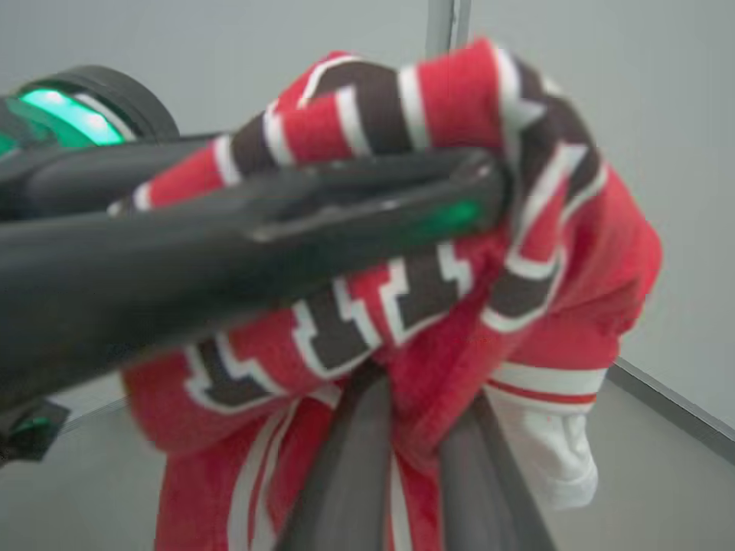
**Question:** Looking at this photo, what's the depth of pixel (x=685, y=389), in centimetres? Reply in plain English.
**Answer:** Pixel (x=685, y=389) lies at roughly 53.2 centimetres from the camera.

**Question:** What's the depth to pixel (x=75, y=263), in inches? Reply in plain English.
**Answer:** Pixel (x=75, y=263) sits 1.7 inches from the camera.

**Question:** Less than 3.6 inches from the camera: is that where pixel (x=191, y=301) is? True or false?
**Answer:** True

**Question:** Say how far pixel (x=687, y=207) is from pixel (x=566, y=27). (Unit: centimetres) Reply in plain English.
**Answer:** Taking depth into account, pixel (x=687, y=207) and pixel (x=566, y=27) are 30.2 centimetres apart.

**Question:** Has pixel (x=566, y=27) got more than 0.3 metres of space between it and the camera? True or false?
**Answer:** True

